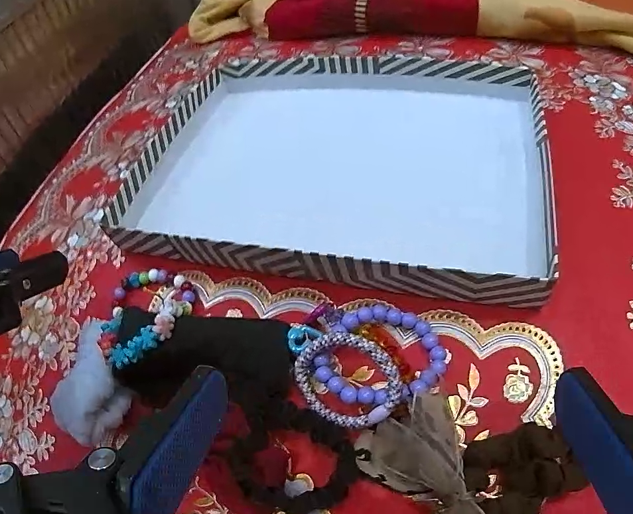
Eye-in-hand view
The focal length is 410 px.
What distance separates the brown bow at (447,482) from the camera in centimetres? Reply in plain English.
The depth is 16.2cm.
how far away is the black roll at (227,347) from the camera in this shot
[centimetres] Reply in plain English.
The camera is 22.4cm from the black roll at (227,347).
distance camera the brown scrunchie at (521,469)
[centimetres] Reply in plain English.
It's about 16.1cm away.
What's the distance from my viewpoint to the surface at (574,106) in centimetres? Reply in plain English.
I'd say 31.8cm.
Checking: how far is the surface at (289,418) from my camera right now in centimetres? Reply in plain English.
20.7cm.
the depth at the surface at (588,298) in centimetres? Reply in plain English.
Looks like 21.5cm.
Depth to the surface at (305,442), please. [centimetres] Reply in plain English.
The surface at (305,442) sits about 21.2cm away.
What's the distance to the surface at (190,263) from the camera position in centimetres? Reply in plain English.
The camera is 30.4cm from the surface at (190,263).
